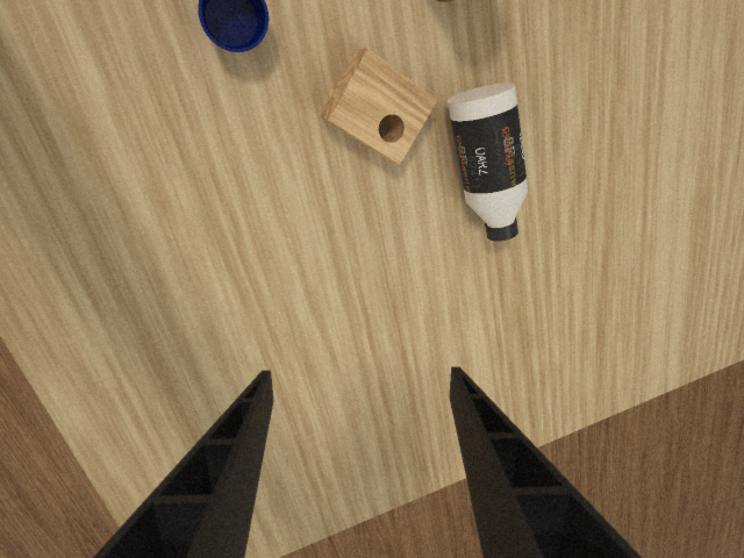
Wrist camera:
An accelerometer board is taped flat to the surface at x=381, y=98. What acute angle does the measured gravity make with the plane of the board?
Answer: 90°.
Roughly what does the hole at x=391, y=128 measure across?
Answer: 2.2 cm.
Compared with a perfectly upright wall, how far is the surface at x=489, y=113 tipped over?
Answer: 72°.
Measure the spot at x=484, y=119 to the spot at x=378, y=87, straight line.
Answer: 9.0 cm.
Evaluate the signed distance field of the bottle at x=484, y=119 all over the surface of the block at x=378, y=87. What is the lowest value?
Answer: 1.4 cm.
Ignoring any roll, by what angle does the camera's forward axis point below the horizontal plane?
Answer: 61°.
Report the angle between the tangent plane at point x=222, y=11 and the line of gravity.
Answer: 90°.
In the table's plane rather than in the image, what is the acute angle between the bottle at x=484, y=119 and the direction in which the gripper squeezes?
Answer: 74°.
